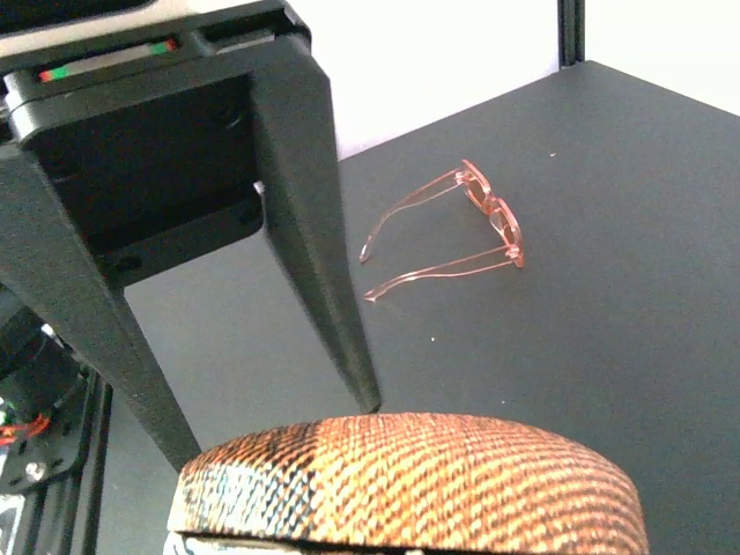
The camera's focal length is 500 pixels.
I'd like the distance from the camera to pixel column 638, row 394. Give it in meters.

Roughly 0.328 meters from the viewpoint.

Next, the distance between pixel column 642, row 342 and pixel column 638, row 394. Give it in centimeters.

They're about 4.6 centimeters apart.

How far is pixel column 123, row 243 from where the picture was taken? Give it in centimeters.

12.7 centimeters or so.

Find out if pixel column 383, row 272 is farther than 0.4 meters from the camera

yep

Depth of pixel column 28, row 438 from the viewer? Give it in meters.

It's about 0.439 meters away.

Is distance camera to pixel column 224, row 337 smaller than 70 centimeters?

yep

